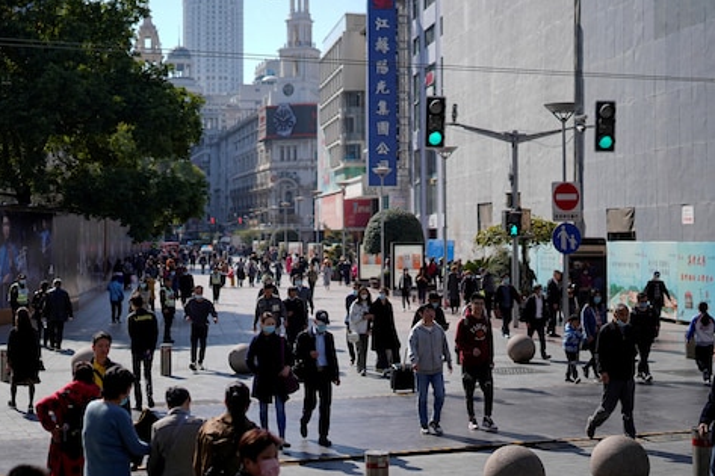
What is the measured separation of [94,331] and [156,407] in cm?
1379

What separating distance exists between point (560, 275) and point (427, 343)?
2019cm

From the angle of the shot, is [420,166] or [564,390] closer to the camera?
[564,390]

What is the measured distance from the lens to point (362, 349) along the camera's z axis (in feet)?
69.3

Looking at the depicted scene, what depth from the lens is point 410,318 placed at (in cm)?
3539

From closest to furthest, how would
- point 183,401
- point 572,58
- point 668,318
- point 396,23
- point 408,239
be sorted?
point 183,401 < point 668,318 < point 572,58 < point 408,239 < point 396,23

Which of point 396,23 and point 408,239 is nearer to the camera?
point 408,239

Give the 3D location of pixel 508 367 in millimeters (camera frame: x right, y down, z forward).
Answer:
(3027, 2605, 22607)

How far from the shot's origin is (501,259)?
127 ft

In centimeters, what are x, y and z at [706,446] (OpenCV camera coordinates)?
(354, 211, 1161)

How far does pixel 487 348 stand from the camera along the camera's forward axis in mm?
14934

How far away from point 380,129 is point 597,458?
6062 cm

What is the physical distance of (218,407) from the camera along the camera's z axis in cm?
1669

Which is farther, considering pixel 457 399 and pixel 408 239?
pixel 408 239

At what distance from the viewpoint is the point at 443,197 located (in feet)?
145

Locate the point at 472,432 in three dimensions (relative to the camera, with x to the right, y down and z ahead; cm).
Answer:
(148, 253, 1461)

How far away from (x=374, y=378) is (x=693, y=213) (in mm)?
21144

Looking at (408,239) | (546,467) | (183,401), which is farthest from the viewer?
(408,239)

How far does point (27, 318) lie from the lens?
14958 mm

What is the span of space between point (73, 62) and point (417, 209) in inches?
1623

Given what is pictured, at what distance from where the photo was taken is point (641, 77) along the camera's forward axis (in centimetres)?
4139

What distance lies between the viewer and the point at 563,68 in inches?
1855

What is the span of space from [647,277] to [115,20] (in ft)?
67.2
